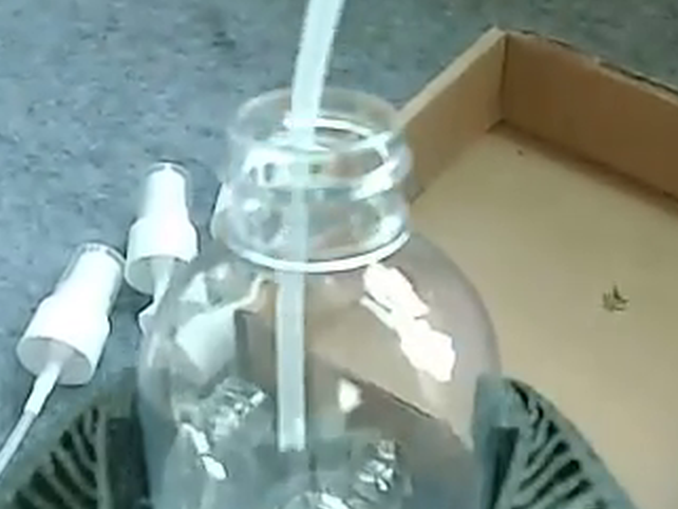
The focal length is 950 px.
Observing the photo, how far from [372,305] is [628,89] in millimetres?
249

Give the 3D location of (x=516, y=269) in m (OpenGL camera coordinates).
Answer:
(0.059, -0.005, -0.316)

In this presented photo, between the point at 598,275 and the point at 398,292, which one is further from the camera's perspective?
the point at 598,275

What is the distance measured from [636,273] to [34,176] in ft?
0.697

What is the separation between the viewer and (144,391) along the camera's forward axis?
4.50 inches

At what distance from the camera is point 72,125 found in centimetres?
36.0

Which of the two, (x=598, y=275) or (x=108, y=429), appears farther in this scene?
(x=598, y=275)

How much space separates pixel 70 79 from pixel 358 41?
11.9 centimetres

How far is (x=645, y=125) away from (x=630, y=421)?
109 millimetres

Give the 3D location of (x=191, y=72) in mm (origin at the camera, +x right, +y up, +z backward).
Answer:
(-60, 74, -384)

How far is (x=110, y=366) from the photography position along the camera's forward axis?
286 millimetres

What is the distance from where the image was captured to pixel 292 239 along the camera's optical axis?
10.1 centimetres

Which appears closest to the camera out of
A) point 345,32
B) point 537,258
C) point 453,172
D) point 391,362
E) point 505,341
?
point 391,362

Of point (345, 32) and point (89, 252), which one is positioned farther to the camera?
point (345, 32)

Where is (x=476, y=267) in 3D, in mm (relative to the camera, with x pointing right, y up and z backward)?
(46, -4, -316)

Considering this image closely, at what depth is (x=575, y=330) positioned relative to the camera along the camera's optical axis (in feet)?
0.985

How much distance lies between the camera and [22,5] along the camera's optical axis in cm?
41.2

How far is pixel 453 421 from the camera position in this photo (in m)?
0.108

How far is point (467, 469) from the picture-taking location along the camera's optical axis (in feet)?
0.358

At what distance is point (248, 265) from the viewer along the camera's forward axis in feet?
0.342

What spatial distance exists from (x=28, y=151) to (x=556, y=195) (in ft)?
0.634

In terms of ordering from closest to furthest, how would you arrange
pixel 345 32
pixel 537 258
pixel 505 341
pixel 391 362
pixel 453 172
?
pixel 391 362
pixel 505 341
pixel 537 258
pixel 453 172
pixel 345 32

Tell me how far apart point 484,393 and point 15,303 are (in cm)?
22.6
